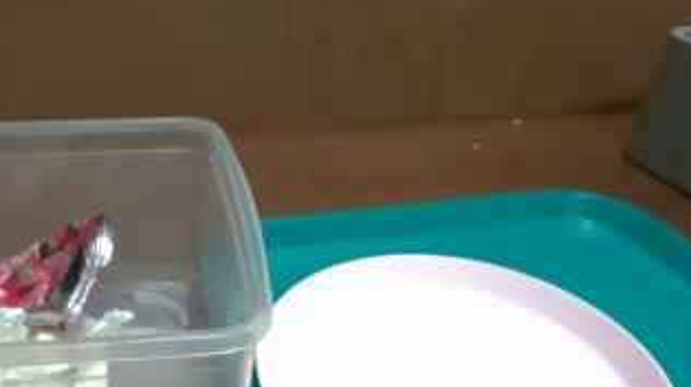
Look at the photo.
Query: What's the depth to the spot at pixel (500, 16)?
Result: Maybe 652 mm.
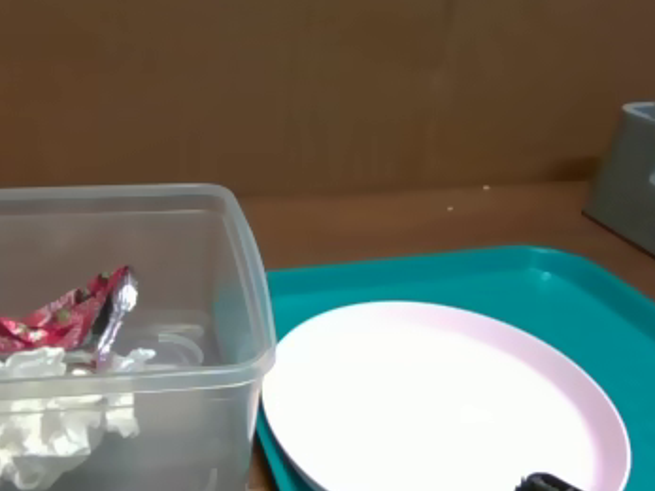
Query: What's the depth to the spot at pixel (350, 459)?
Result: Maybe 310 mm.
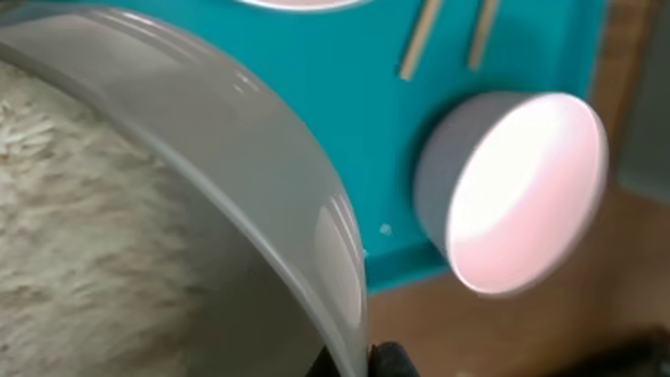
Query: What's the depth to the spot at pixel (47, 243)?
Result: Maybe 121 mm.
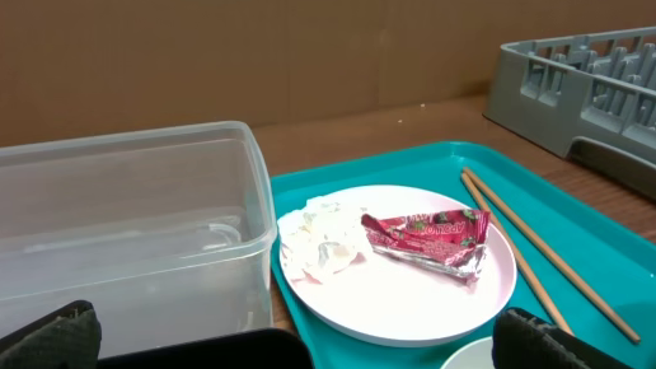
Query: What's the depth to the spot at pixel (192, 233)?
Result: Maybe 383 mm.
